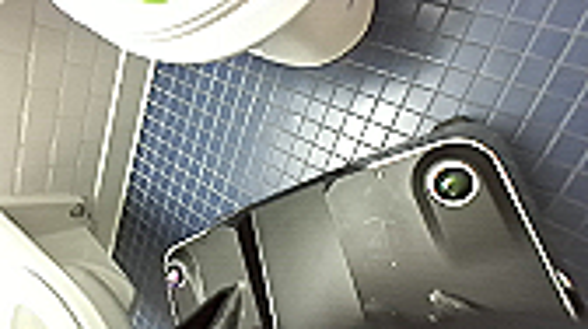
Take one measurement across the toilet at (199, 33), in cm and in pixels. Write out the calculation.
Physical span ≈ 48.2 cm
Opposite edges: (99, 33), (362, 33)
Apparent span = 362 − 99 = 263 px
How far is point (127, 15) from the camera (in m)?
0.397
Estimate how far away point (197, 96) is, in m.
0.949
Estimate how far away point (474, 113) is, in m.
0.591
